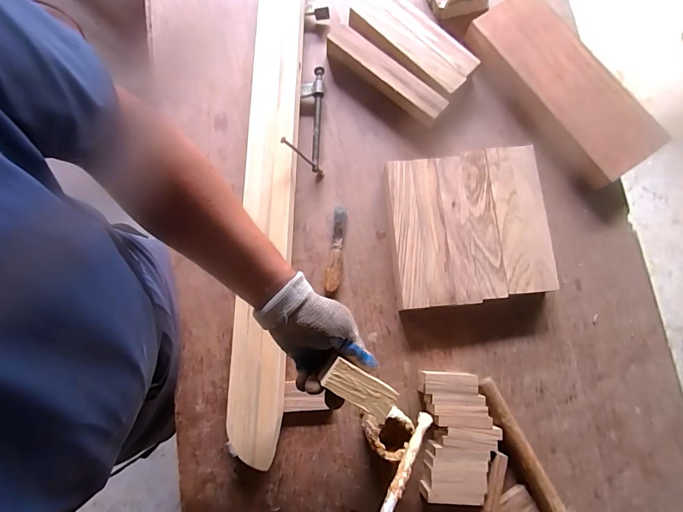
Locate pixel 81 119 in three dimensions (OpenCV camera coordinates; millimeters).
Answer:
(-196, -102, 267)

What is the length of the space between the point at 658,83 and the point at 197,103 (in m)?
2.015

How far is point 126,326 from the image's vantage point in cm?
28.7

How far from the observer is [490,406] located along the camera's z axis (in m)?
0.576

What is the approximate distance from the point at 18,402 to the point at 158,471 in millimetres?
1236

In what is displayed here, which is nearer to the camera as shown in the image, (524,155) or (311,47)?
(524,155)

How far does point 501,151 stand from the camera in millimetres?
656

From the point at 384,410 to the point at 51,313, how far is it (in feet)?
1.083

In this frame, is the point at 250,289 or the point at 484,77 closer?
the point at 250,289

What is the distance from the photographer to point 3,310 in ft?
0.587

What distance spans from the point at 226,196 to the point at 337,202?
0.324 metres

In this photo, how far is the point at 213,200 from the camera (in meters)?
0.358

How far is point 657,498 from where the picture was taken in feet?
1.930

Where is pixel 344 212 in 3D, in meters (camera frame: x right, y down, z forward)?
(0.003, -0.074, 0.652)

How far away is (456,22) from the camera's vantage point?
777 millimetres

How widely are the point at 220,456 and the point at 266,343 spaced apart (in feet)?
0.641

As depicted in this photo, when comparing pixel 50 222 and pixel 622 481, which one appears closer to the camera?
pixel 50 222

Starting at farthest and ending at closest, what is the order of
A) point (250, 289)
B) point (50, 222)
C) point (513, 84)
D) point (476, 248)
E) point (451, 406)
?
point (513, 84) > point (476, 248) > point (451, 406) > point (250, 289) > point (50, 222)

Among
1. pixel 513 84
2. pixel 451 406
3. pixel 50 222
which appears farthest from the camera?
pixel 513 84

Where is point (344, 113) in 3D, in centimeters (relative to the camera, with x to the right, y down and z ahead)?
(0.2, -26.8, 70.9)

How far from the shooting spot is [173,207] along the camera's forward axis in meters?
0.345

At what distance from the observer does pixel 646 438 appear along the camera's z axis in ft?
1.990

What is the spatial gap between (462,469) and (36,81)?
2.104 feet
